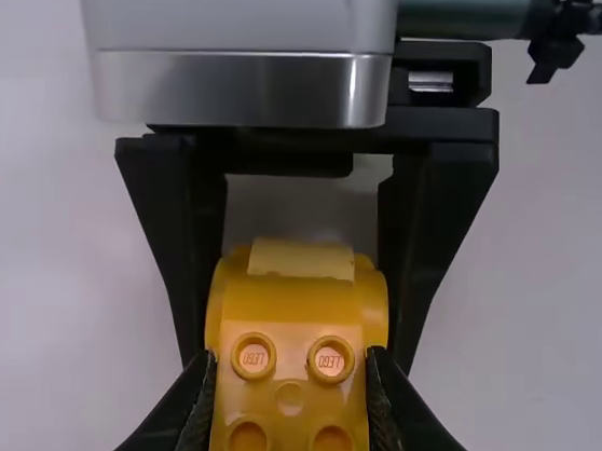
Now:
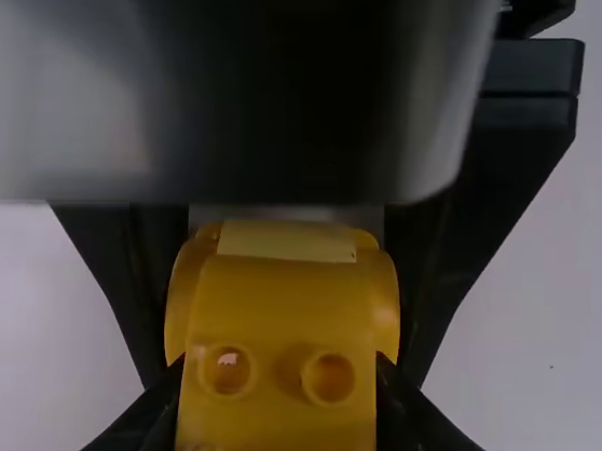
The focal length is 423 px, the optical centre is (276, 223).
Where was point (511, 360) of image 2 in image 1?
[501, 391]
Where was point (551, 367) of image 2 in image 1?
[537, 396]
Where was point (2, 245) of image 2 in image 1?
[62, 301]
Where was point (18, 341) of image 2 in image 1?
[75, 383]
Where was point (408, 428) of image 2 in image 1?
on the gripper
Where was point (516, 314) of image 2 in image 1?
[502, 351]
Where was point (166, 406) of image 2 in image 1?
on the gripper
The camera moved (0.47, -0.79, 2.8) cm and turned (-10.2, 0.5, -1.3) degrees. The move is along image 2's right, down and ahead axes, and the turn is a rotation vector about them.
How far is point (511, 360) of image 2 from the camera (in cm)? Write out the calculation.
Match in image 1: (501, 391)
Lens distortion: small
With the camera's turn undone = (501, 391) rotated by (10.2, -0.5, 1.3) degrees = (482, 313)
Parallax in y = 313 - 360 = -47 px
Pixels from centre = 313 - 223 = 90 px
Depth = (focal length · move down - pixels from centre · move ahead) / parallax = (423 · (-0.79) - 90 · 2.8) / (-47) = (-334.17 - 252) / (-47) = -586.17 / (-47) = 12.5 cm
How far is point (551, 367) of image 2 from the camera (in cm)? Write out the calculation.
Match in image 1: (537, 396)
Lens distortion: small
With the camera's turn undone = (537, 396) rotated by (10.2, -0.5, 1.3) degrees = (515, 318)
Parallax in y = 318 - 367 = -49 px
Pixels from centre = 318 - 223 = 95 px
Depth = (focal length · move down - pixels from centre · move ahead) / parallax = (423 · (-0.79) - 95 · 2.8) / (-49) = (-334.17 - 266) / (-49) = -600.17 / (-49) = 12.2 cm
